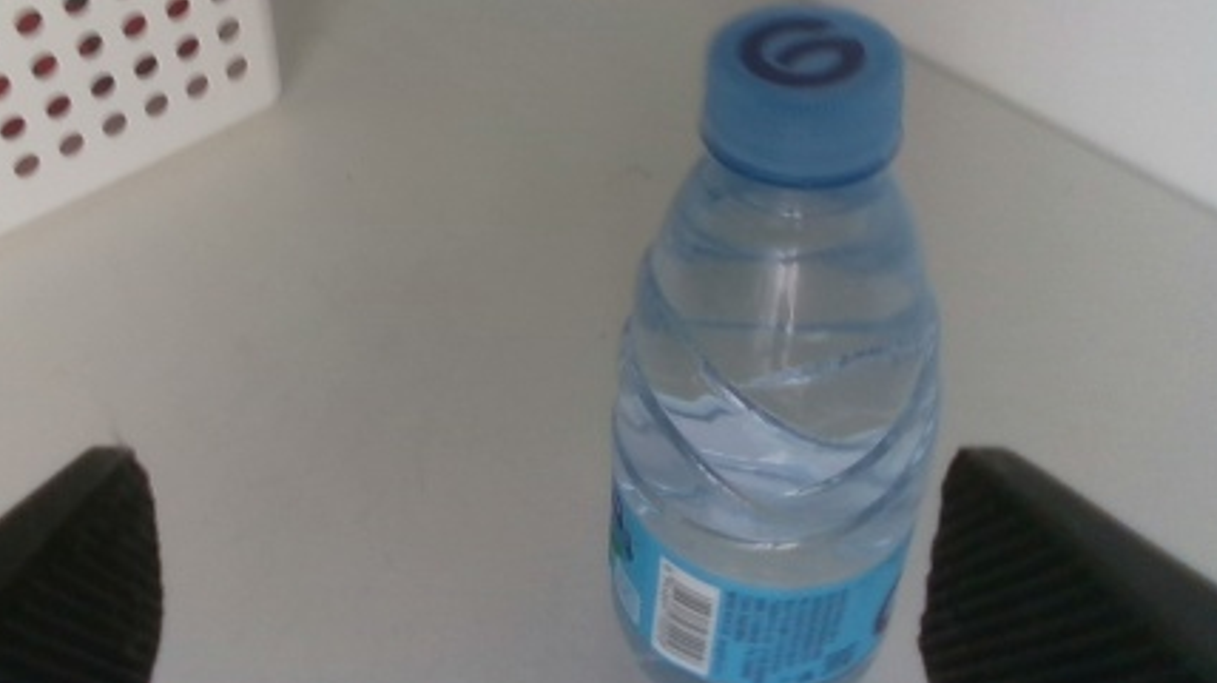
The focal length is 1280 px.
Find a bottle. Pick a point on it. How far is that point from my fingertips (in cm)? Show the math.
Where the fingertips would meet: pixel (552, 531), depth ≈ 11.9 cm
Bottle: pixel (780, 379), depth ≈ 24.4 cm
Ahead = object depth - fingertip depth = 24.4 - 11.9 = 12.5 cm
Right of the fingertips ≈ 5.0 cm
Down from the fingertips ≈ 0.5 cm
Straight-line distance = √(ahead² + right² + down²) = √(12.5² + 5.0² + 0.5²) = 13.5 cm
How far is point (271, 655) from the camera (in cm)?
32.9
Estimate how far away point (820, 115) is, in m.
0.22
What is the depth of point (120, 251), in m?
0.45
